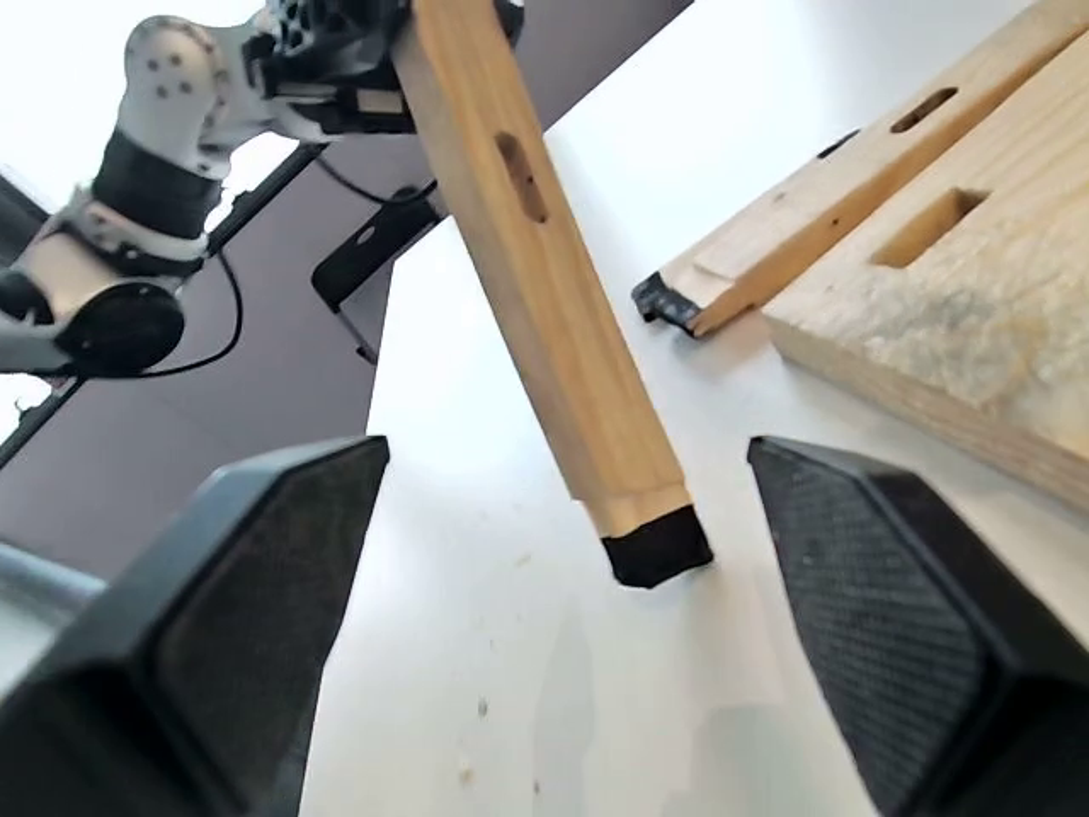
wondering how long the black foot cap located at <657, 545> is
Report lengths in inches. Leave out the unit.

1.2

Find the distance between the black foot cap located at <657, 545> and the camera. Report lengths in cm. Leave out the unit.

15.3

